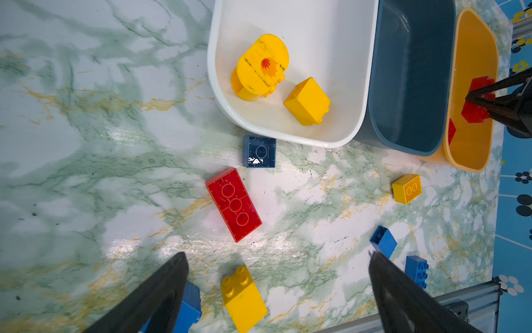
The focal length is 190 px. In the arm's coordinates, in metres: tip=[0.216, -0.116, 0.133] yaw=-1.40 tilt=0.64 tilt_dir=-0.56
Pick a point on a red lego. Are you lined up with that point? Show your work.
Red lego: pixel (226, 188)
Where the gripper would land if lowered straight down: (228, 209)
Error right in the image ≈ -0.002 m
Error up in the image ≈ 0.020 m
Image right, in the arm's axes = (cos(yaw), sin(yaw)) = (cos(-1.40), sin(-1.40)) = (0.170, -0.985)
Image up, in the arm's axes = (-sin(yaw), cos(yaw)) = (0.985, 0.170)
Move = error right * image right + error up * image up = -0.002 * (0.170, -0.985) + 0.020 * (0.985, 0.170) = (0.019, 0.005) m
New position = tip + move = (0.216, -0.116) + (0.019, 0.005) = (0.235, -0.111) m
Length of the move = sqrt(0.019^2 + 0.005^2) = 0.01965 m
Lined up (within 0.02 m)? 0.01965 < 0.02, so yes
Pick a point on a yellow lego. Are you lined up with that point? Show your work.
Yellow lego: pixel (242, 301)
Where the gripper would land if lowered straight down: (228, 209)
Error right in the image ≈ 0.011 m
Error up in the image ≈ -0.084 m
Image right, in the arm's axes = (cos(yaw), sin(yaw)) = (cos(-1.40), sin(-1.40)) = (0.170, -0.985)
Image up, in the arm's axes = (-sin(yaw), cos(yaw)) = (0.985, 0.170)
Move = error right * image right + error up * image up = 0.011 * (0.170, -0.985) + (-0.084) * (0.985, 0.170) = (-0.081, -0.025) m
New position = tip + move = (0.216, -0.116) + (-0.081, -0.025) = (0.135, -0.141) m
Length of the move = sqrt((-0.081)^2 + (-0.025)^2) = 0.085 m
Lined up (within 0.02 m)? 0.085 >= 0.02, so no
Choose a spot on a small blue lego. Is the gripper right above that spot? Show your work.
Small blue lego: pixel (383, 242)
Where the gripper would land if lowered straight down: (228, 209)
Error right in the image ≈ 0.243 m
Error up in the image ≈ -0.079 m
Image right, in the arm's axes = (cos(yaw), sin(yaw)) = (cos(-1.40), sin(-1.40)) = (0.170, -0.985)
Image up, in the arm's axes = (-sin(yaw), cos(yaw)) = (0.985, 0.170)
Move = error right * image right + error up * image up = 0.243 * (0.170, -0.985) + (-0.079) * (0.985, 0.170) = (-0.037, -0.253) m
New position = tip + move = (0.216, -0.116) + (-0.037, -0.253) = (0.179, -0.369) m
Length of the move = sqrt((-0.037)^2 + (-0.253)^2) = 0.256 m
Lined up (within 0.02 m)? 0.256 >= 0.02, so no
